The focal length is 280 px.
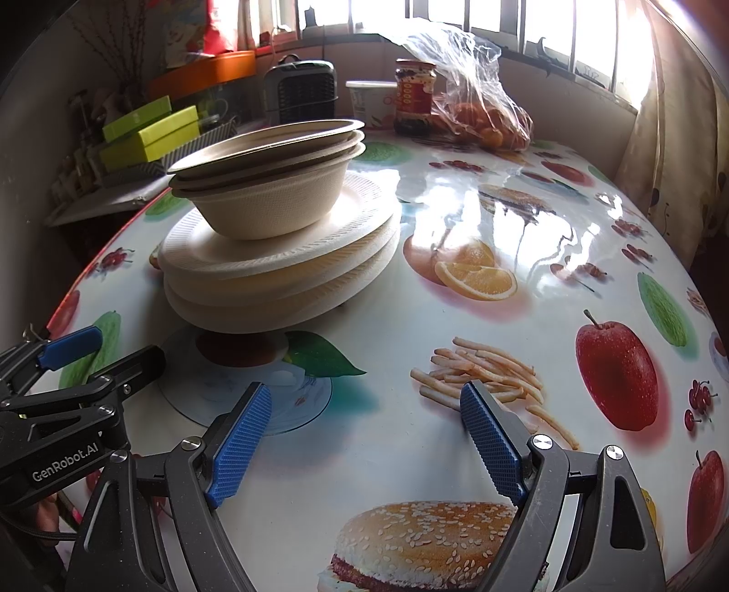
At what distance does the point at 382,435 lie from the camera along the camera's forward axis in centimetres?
11.0

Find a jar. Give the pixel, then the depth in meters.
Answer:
[413,97], 0.339 meters

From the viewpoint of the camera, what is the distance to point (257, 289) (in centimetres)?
12.7

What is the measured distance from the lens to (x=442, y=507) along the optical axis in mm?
88

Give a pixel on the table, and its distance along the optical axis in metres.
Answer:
(456, 319), 0.148 metres

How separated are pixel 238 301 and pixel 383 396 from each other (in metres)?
0.083

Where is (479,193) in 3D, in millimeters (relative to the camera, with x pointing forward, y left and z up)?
(249, -116, 117)

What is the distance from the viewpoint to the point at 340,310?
0.154 meters

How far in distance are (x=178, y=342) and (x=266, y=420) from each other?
0.083m

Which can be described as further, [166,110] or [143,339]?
[166,110]

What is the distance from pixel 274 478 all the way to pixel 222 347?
0.077 meters

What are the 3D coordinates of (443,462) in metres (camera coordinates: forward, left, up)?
(0.101, -0.033, -0.063)

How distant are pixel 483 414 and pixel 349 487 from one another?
0.059 m

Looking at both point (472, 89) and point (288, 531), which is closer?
point (288, 531)

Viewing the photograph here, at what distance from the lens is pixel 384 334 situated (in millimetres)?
144

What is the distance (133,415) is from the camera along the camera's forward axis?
0.109 m

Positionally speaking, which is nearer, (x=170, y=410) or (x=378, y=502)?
(x=378, y=502)

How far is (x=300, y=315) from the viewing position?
13.7 centimetres

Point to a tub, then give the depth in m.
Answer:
(371, 102), 0.385 m

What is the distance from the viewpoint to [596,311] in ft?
0.491
